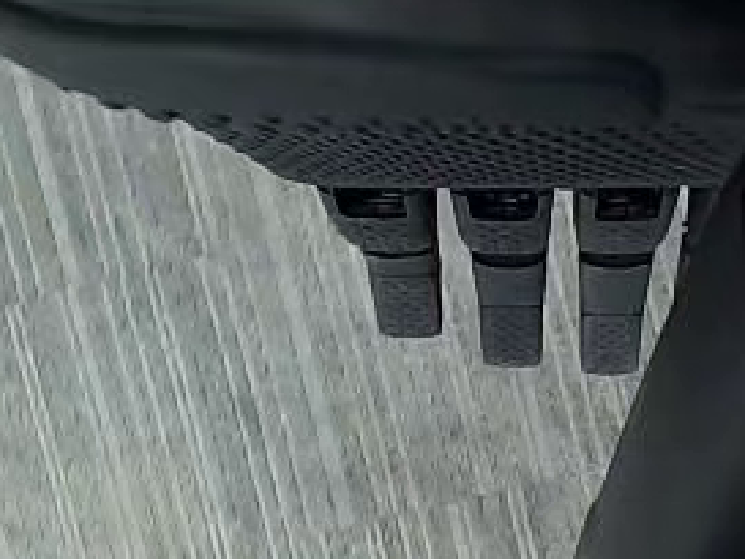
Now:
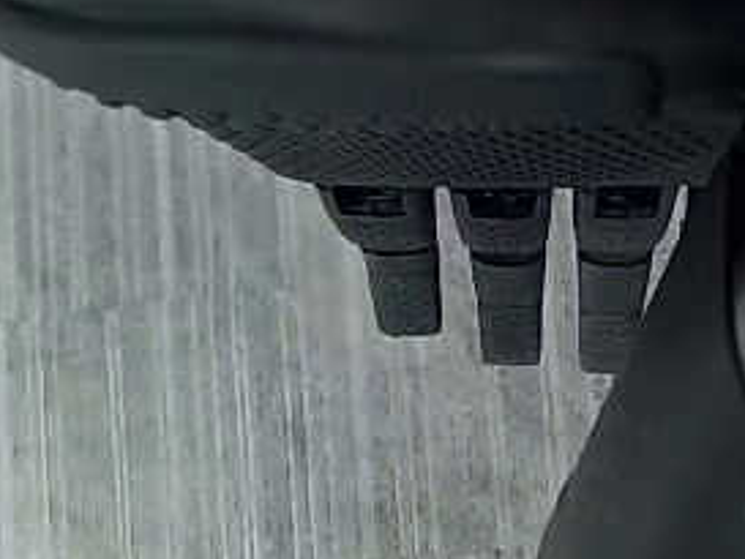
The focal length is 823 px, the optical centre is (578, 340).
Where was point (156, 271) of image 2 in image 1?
[55, 257]
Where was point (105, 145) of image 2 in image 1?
out of view
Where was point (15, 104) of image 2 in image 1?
out of view
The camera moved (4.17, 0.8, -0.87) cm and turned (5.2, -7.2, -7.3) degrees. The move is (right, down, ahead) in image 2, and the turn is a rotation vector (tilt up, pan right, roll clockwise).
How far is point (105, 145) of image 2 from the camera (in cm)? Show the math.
Match in image 1: out of view, so can't triangulate
Estimated depth ≈ 67.7 cm
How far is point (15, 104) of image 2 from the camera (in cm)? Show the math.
Match in image 1: out of view, so can't triangulate
Estimated depth ≈ 69.7 cm
